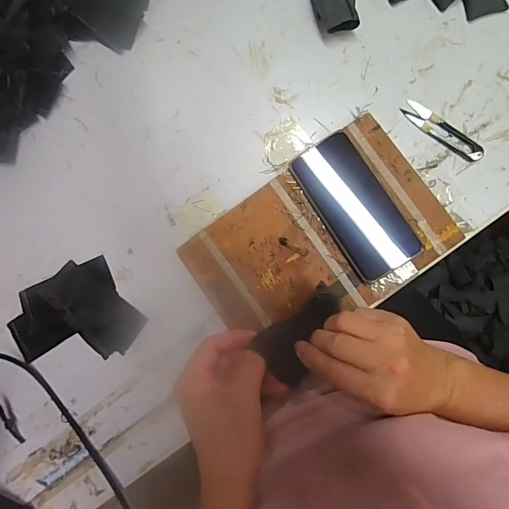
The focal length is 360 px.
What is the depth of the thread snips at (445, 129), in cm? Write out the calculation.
Edges: (402, 108), (478, 161)
Physical size ≈ 10.5 cm
Size in the image = sqrt((478 - 402)^2 + (161 - 108)^2) = 93 px
Depth = focal length * physical size / size in the image = 360 * 10.5 / 93 = 40.6 cm
